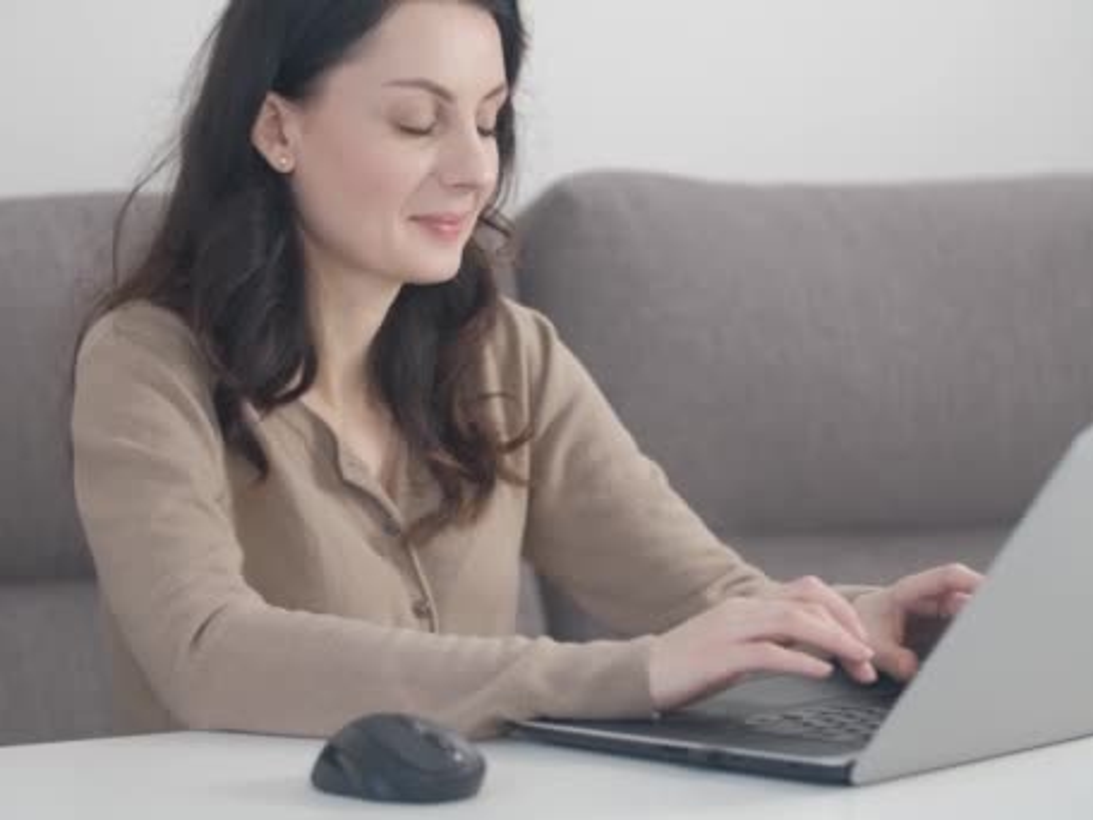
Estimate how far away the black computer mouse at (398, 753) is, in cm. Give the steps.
Endpoints: (317, 755), (487, 770)
Physical span ≈ 9.3 cm
Apparent span = √((487 - 317)² + (770 - 755)²) = 171 px
Focal length ≈ 3680 px
Distance from the camera = focal length · physical span / apparent span = 3680 · 9.3 / 171 = 200.1 cm
